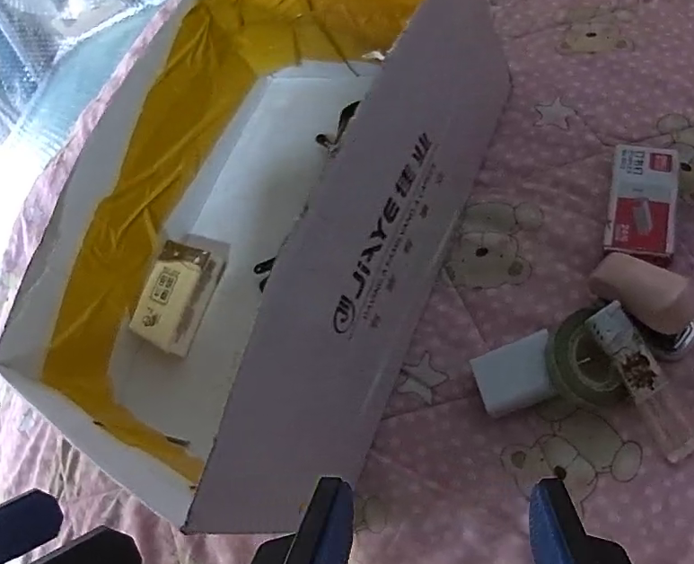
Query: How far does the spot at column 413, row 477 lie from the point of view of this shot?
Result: I'd say 27.8 cm.
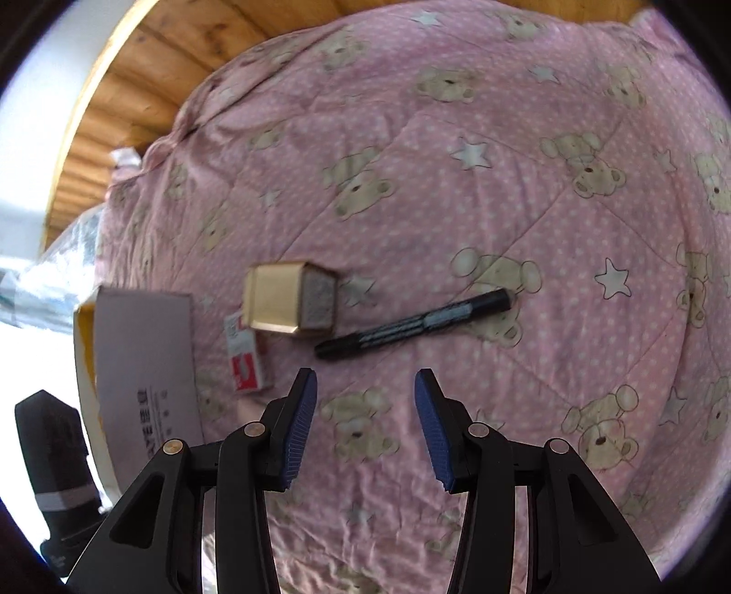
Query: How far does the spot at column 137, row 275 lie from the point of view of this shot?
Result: I'd say 35.7 cm.
